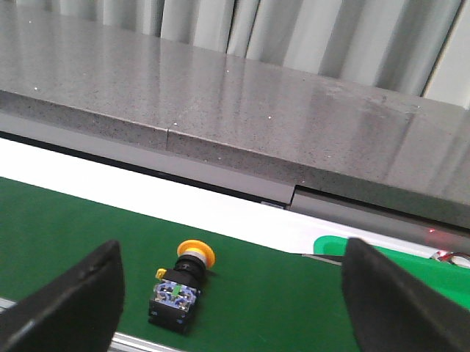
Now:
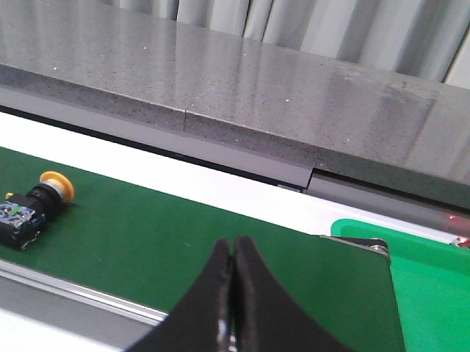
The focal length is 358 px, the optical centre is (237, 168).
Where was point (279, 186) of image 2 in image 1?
[263, 203]
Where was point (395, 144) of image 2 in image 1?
[375, 160]
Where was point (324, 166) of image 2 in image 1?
[306, 182]
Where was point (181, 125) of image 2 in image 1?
[164, 144]
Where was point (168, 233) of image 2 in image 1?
[149, 257]
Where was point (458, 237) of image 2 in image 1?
[438, 251]
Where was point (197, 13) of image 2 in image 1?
[181, 30]
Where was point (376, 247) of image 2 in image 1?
hidden
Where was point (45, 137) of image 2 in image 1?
[25, 158]
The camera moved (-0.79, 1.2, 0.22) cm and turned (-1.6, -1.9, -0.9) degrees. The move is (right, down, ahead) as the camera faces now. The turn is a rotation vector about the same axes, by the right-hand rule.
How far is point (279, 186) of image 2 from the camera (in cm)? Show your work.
Match in image 1: (263, 203)
Lens distortion: small
Without the rotation = (263, 203) rotated by (1.6, 1.9, 0.9) degrees = (274, 194)
Shift in y = 194 − 186 = 8 px, too small to triangulate
Depth by eye ≈ 58.3 cm
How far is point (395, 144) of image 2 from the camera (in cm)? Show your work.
Match in image 1: (375, 160)
Lens distortion: small
Without the rotation = (375, 160) rotated by (1.6, 1.9, 0.9) degrees = (389, 152)
Shift in y = 152 − 144 = 8 px, too small to triangulate
Depth by eye ≈ 56.6 cm
